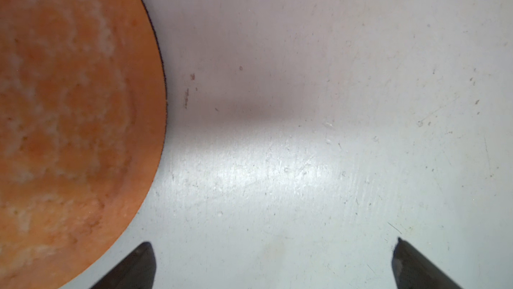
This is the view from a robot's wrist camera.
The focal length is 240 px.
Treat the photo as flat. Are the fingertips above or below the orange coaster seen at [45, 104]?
below
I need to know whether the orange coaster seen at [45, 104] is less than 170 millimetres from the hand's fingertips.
yes
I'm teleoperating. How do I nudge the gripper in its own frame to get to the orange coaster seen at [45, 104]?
left 100 millimetres, up 46 millimetres and forward 36 millimetres
